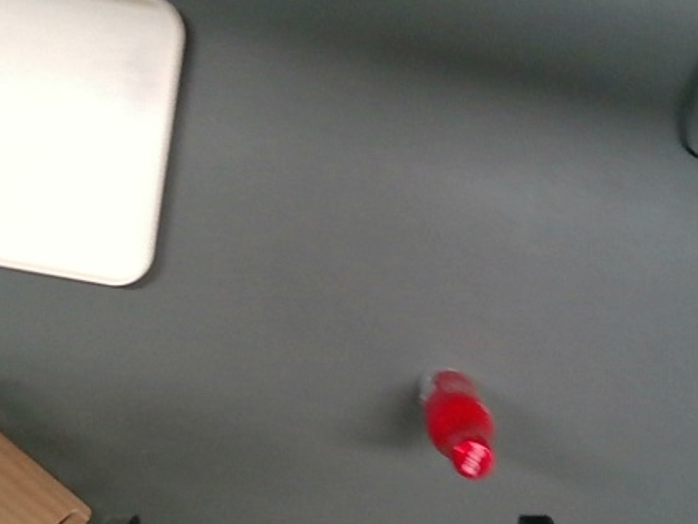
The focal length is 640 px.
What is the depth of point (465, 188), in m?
0.60
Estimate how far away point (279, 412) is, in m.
0.63
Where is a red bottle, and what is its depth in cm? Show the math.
Pixel: (460, 423)
Endpoints: (431, 439), (487, 411)
Size in the image = √((487 - 431)² + (439 - 411)²) = 63 px
Real size ≈ 5.1 cm
Distance = focal length · real size / size in the image = 640 · 5.1 / 63 = 51.8 cm
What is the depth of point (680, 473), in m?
0.63
